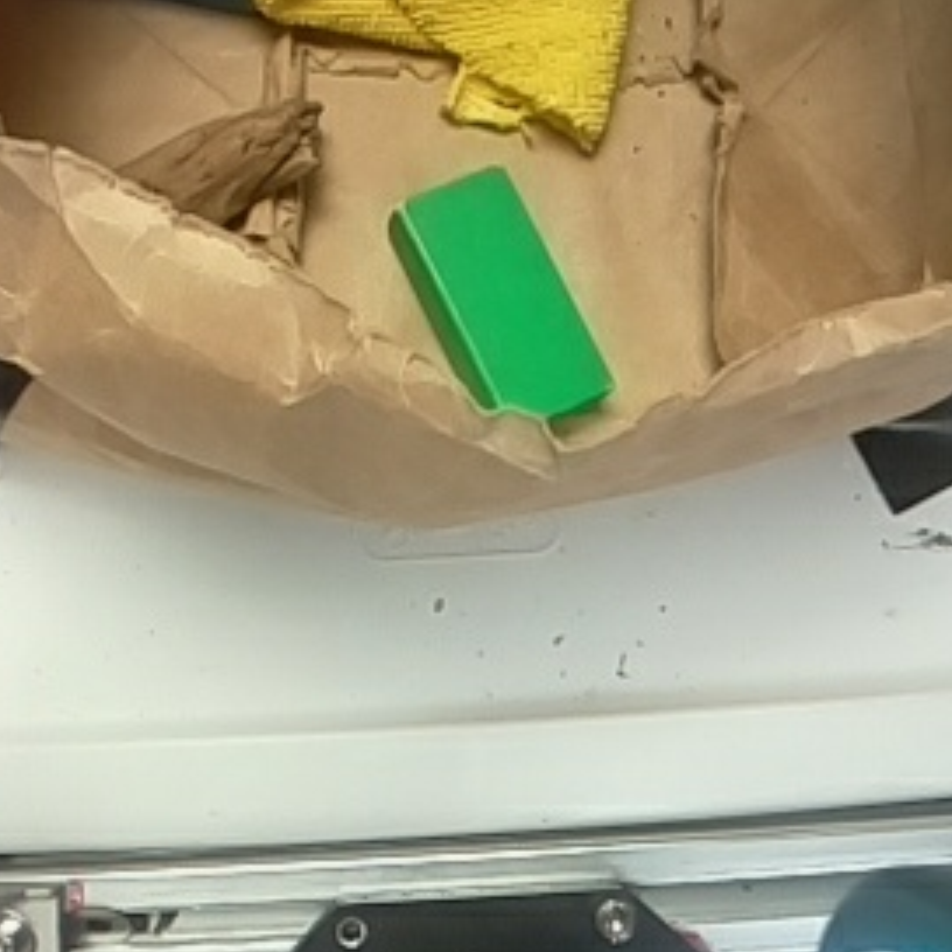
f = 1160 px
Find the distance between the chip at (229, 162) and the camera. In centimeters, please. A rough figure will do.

26

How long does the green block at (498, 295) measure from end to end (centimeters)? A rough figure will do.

6

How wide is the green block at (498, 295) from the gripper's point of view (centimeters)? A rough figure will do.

3

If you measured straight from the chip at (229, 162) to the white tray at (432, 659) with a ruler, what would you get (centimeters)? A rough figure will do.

12

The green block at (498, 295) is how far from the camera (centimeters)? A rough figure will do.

27

